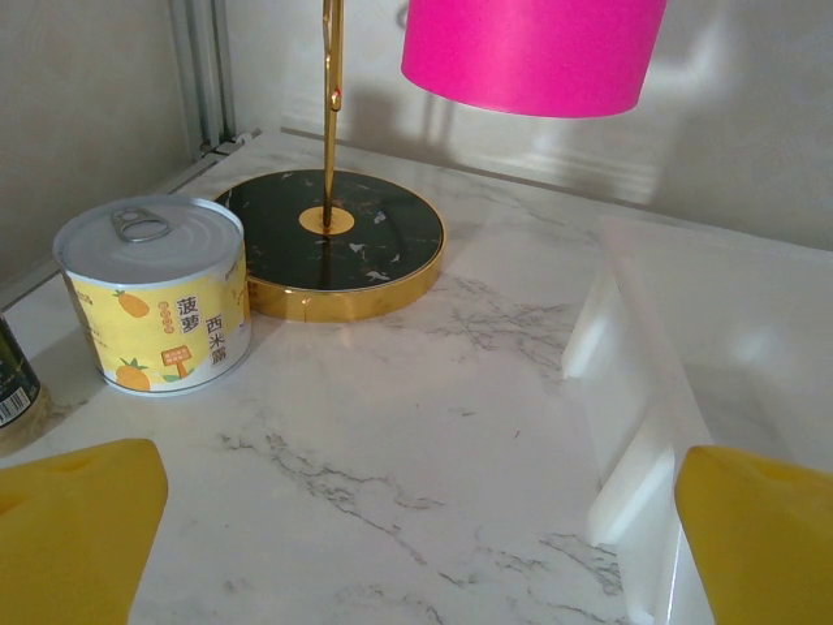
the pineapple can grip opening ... 7.1 cm
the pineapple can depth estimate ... 19.9 cm
